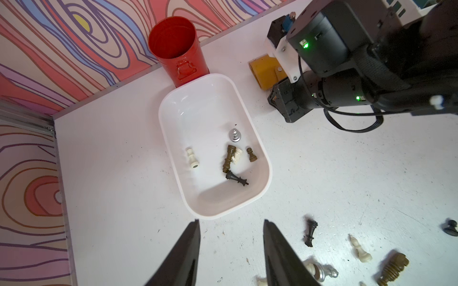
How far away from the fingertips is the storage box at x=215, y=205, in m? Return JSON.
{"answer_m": 0.238}
